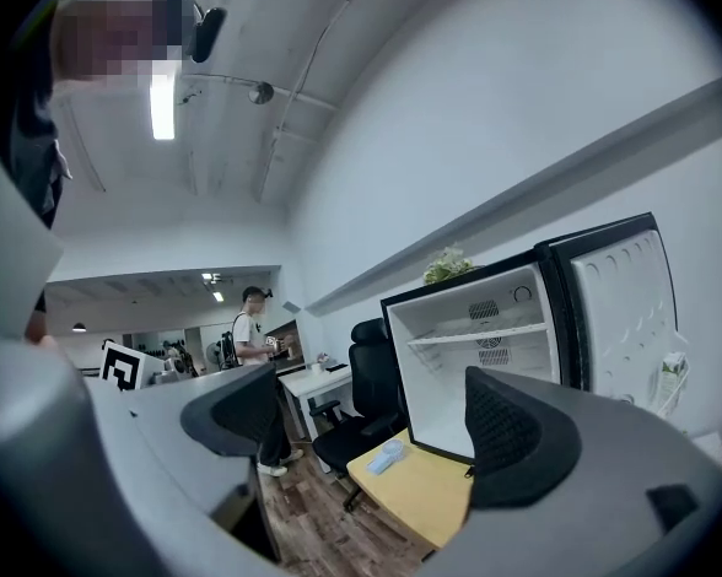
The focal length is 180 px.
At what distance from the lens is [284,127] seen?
135.5cm

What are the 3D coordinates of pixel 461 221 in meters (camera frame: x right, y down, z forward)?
(0.403, -0.270, 0.666)

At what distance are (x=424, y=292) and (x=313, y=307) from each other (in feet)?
6.145

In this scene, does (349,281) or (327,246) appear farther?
(327,246)

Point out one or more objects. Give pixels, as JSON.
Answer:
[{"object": "person", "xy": [247, 328]}]

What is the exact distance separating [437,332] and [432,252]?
45.4 centimetres

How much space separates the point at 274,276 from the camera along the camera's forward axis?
2617 millimetres

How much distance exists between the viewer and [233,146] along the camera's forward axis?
1.499m

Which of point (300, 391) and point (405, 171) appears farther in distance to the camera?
point (300, 391)

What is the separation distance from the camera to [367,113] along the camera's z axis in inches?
37.96

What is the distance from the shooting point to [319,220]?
1612 mm

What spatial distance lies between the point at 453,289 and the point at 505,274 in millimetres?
98

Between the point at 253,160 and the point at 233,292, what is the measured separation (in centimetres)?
419.6

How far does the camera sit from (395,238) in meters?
0.905

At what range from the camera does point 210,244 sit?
1.847 meters

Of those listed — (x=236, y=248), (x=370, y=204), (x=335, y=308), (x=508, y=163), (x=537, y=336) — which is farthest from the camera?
(x=236, y=248)

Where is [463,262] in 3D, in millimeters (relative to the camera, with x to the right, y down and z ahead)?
(325, -83, 539)

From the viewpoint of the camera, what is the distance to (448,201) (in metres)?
0.652
